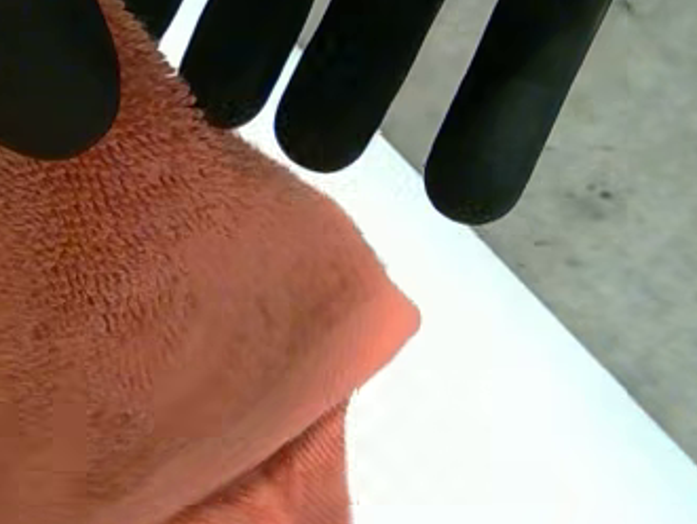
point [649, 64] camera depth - 53.8 cm
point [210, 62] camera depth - 12.9 cm
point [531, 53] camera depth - 11.9 cm
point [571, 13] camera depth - 11.8 cm
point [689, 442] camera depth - 56.9 cm
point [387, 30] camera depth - 12.7 cm
